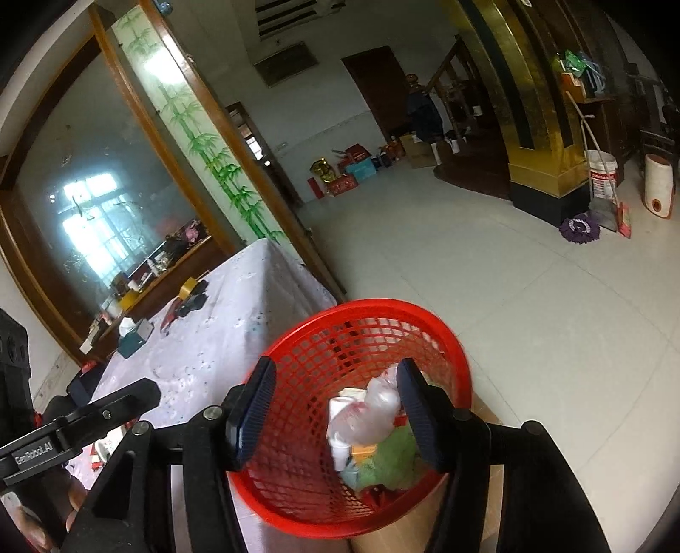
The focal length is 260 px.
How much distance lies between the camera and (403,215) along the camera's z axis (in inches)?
89.82

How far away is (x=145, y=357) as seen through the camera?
0.57 m

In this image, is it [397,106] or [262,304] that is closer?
[262,304]

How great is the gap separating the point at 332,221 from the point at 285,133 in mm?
2076

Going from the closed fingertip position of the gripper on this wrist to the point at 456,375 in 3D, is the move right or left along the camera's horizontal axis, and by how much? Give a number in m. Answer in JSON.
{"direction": "right", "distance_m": 0.078}

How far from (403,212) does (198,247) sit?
192.2cm

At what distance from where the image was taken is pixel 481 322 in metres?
1.07

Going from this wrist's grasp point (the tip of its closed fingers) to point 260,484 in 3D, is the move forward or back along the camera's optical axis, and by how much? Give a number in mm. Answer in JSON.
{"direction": "forward", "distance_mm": 29}

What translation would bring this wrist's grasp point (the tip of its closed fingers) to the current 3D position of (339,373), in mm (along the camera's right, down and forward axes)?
(4, 54, 163)

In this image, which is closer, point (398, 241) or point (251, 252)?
point (251, 252)

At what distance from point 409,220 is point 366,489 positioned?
7.149 feet

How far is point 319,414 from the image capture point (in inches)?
11.21

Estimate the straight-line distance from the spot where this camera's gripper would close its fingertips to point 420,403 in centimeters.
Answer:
5.2

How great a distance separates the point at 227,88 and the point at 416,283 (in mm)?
4365

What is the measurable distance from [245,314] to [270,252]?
317mm

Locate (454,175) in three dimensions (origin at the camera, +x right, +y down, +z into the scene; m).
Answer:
(1.222, -1.215, 2.261)

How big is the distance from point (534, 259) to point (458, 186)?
1378 mm

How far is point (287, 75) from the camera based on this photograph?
10.247 ft

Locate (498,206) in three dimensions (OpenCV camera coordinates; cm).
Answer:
(125.9, -67.7, 164.6)

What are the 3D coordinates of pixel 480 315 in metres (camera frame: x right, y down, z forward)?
(0.692, 0.102, 1.099)

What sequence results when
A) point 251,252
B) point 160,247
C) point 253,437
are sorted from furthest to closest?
1. point 160,247
2. point 251,252
3. point 253,437

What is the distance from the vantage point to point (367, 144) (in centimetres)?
397.4

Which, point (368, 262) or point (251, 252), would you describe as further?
point (368, 262)

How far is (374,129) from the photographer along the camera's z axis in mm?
3855

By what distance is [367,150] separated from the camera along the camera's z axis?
4002mm

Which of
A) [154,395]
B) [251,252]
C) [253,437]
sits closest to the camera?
[253,437]

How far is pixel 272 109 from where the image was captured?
11.251ft
